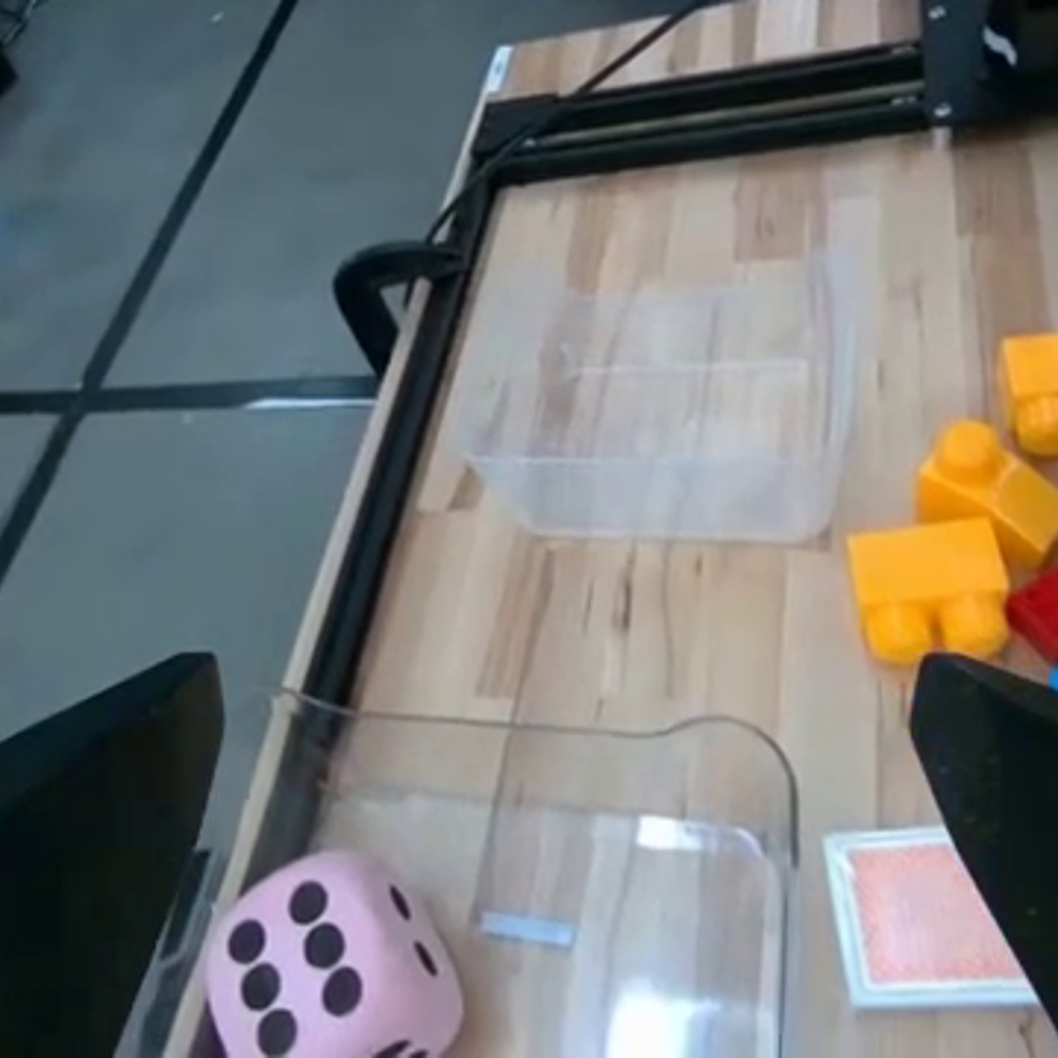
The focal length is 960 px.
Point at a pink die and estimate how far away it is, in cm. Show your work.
Pixel: (330, 983)
Endpoints: (207, 955), (448, 955)
Span in pixels = 448 - 207 = 241 px
Actual span ~ 9.9 cm
Distance = focal length * actual span / span in pixels = 960 * 9.9 / 241 = 39.4 cm
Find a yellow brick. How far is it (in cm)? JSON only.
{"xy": [977, 483], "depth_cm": 43.9}
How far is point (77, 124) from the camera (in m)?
2.92
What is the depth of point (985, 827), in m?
0.09
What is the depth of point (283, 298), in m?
2.14
